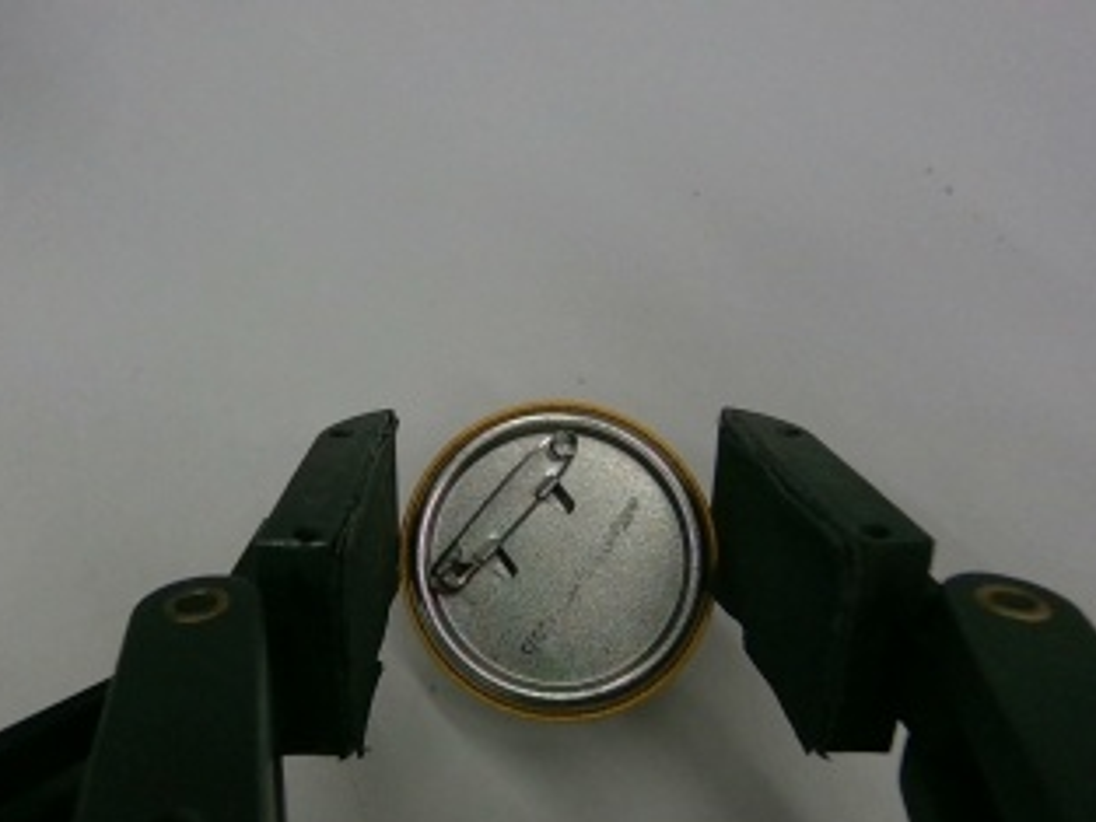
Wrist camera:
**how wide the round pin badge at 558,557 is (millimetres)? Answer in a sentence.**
The round pin badge at 558,557 is approximately 36 mm in width.

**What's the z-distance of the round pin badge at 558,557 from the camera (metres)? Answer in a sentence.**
The distance from the camera to the round pin badge at 558,557 is 0.090 m.

